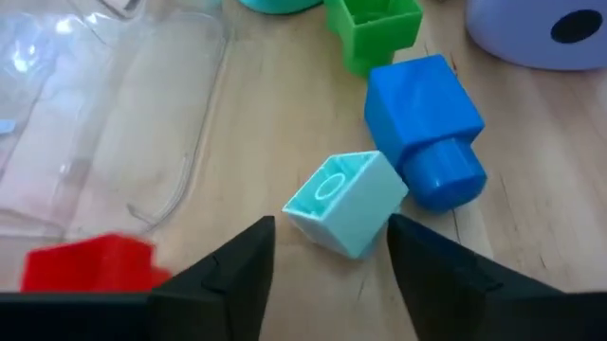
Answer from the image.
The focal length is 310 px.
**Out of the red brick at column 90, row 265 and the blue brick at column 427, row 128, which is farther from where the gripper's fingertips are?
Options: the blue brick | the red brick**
the red brick

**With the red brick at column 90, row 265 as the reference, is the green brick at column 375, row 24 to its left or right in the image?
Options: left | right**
right

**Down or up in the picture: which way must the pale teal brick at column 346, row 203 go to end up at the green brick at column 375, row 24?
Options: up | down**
up

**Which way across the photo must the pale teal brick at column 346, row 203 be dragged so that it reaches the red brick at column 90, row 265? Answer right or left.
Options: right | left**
left

